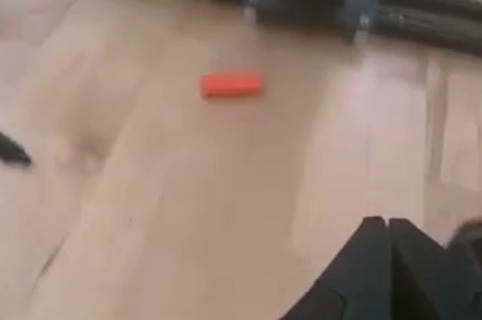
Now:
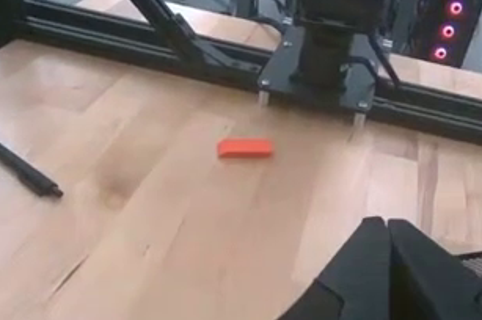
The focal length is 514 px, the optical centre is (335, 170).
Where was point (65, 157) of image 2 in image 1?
[28, 108]
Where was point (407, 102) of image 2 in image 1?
[415, 8]
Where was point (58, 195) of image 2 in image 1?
[26, 161]
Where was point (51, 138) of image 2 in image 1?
[9, 84]
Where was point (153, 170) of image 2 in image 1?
[129, 118]
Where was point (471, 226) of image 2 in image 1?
out of view
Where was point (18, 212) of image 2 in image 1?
out of view
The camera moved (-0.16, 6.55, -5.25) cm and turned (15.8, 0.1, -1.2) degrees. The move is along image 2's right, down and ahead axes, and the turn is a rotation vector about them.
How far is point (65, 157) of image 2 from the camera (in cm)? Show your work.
Same point in image 1: (28, 108)
Lens distortion: small
With the camera's turn undone = (28, 108) rotated by (-15.8, -0.1, 1.2) degrees = (26, 244)
Disparity in y = 244 - 157 = 87 px
Pixels from centre = 244 - 170 = 74 px
Depth = (focal length * move down - pixels from centre * move ahead) / disparity = (514 * 6.55 - 74 * (-5.25)) / 87 = (3366.7 - (-388.5)) / 87 = 3755.2 / 87 = 43.2 cm
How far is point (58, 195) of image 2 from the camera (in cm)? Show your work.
Same point in image 1: (26, 161)
Lens distortion: small
With the camera's turn undone = (26, 161) rotated by (-15.8, -0.1, 1.2) degrees = (13, 299)
Disparity in y = 299 - 195 = 104 px
Pixels from centre = 299 - 170 = 129 px
Depth = (focal length * move down - pixels from centre * move ahead) / disparity = (514 * 6.55 - 129 * (-5.25)) / 104 = (3366.7 - (-677.25)) / 104 = 4043.95 / 104 = 38.9 cm
